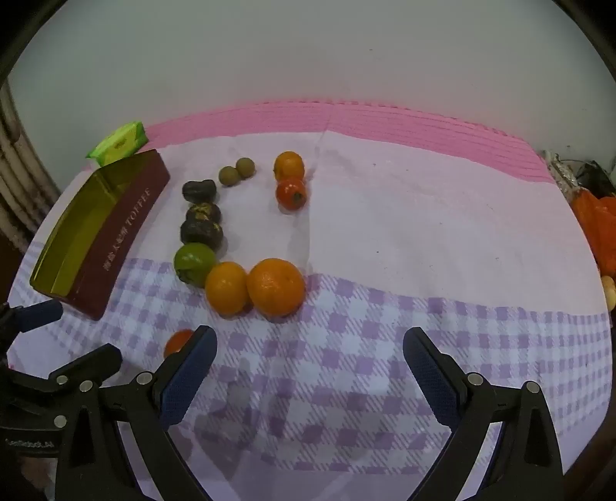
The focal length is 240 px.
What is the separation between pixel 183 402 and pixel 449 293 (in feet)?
0.653

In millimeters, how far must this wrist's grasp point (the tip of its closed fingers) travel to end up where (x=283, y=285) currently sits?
39

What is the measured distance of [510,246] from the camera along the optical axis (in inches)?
7.69

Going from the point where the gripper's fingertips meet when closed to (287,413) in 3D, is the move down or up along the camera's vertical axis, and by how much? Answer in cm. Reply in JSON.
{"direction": "down", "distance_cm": 5.6}

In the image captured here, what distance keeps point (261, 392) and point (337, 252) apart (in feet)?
0.415

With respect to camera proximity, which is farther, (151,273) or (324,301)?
(151,273)

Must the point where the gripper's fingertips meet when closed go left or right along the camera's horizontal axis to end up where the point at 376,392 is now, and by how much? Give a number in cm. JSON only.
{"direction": "right", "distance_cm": 4.5}

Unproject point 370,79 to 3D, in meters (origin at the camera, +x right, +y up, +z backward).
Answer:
(0.118, 0.342, -0.343)

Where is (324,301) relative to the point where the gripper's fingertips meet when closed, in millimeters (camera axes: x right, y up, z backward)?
(11, 6, -39)

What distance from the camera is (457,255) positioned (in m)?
0.194

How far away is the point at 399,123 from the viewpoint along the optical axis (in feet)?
1.115

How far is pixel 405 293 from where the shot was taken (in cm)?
17.9

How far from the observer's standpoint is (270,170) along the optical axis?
0.904 feet

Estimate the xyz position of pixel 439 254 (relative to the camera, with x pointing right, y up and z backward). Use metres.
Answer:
(0.122, 0.005, -0.197)

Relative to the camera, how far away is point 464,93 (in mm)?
305

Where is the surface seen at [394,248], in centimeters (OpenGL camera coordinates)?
(7.7, 1.0, -20.3)

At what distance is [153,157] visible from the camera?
0.249m

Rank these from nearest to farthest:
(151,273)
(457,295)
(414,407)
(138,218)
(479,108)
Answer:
(414,407) → (457,295) → (151,273) → (138,218) → (479,108)

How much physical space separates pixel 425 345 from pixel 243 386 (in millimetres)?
124

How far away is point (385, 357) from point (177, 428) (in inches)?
6.55

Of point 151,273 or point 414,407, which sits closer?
point 414,407

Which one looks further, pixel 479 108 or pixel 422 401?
pixel 479 108

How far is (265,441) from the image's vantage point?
0.382 ft

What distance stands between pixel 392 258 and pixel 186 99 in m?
0.558

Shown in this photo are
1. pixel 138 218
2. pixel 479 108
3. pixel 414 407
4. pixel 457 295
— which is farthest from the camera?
pixel 479 108

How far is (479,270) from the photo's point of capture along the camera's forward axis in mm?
184

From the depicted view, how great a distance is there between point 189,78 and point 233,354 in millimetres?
554
